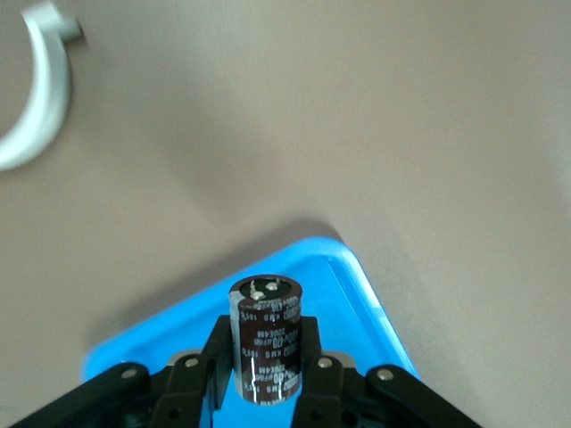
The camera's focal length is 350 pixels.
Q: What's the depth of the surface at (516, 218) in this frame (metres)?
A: Roughly 0.303 meters
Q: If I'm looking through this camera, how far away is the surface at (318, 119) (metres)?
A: Roughly 0.287 meters
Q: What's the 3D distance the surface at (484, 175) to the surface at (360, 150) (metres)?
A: Roughly 0.110 meters
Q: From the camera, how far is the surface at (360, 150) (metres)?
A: Roughly 0.292 meters
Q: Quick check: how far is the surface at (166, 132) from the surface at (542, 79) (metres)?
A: Roughly 0.314 meters
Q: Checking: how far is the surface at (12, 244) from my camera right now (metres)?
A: Roughly 0.306 meters
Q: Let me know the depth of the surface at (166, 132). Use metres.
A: Roughly 0.289 meters
